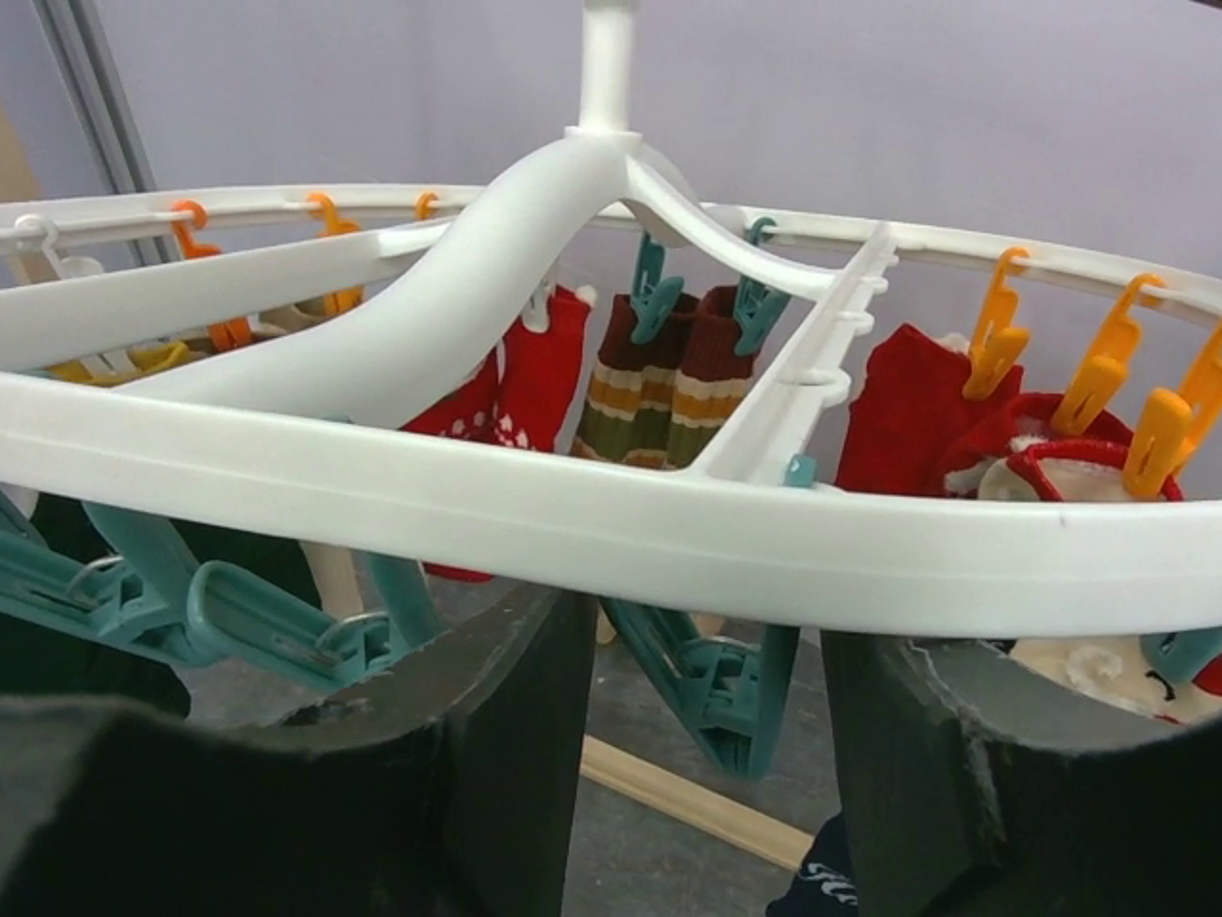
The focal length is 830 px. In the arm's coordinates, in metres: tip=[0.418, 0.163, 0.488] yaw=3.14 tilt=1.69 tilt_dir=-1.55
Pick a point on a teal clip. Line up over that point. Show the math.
Teal clip: pixel (1177, 654)
Where the gripper would land: (707, 554)
Offset right in the picture ≈ 0.112 m
Offset up in the picture ≈ 0.008 m (as if seen from straight overhead; perspective puts the point's pixel below the landing spot)
Picture right, in the arm's axes = (cos(yaw), sin(yaw)) = (cos(3.14), sin(3.14)) = (-1.000, 0.002)
Picture up, in the arm's axes = (-sin(yaw), cos(yaw)) = (-0.002, -1.000)
Move = offset right × picture right + offset up × picture up = 0.112 × (-1.000, 0.002) + 0.008 × (-0.002, -1.000) = (-0.112, -0.008) m
Target = tip + move = (0.418, 0.163) + (-0.112, -0.008) = (0.306, 0.155) m
Distance to move = √((-0.112)² + (-0.008)²) = 0.112 m
Lined up to begin with (within 0.02 m)? 0.112 ≥ 0.02, so no
